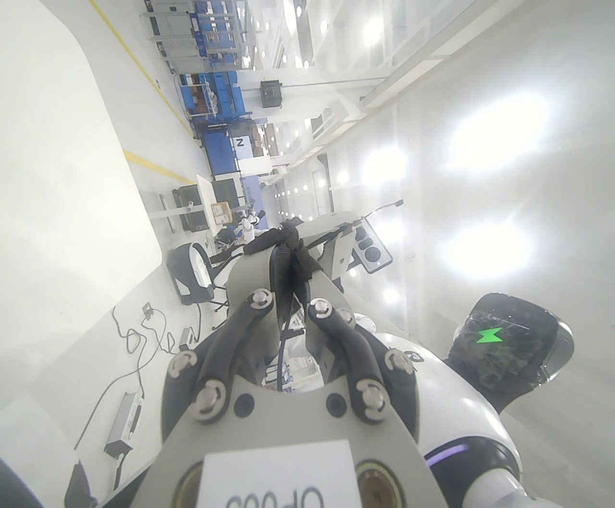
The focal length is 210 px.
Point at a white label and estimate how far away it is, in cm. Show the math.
Pixel: (314, 475)
Opposite edges: (202, 474), (354, 474)
Apparent size = 354 - 202 = 152 px
Physical size: about 3.3 cm
Depth = focal length * physical size / apparent size = 210 * 3.3 / 152 = 4.6 cm
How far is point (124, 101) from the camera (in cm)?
228.5
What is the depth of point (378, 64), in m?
4.62
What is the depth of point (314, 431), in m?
0.05
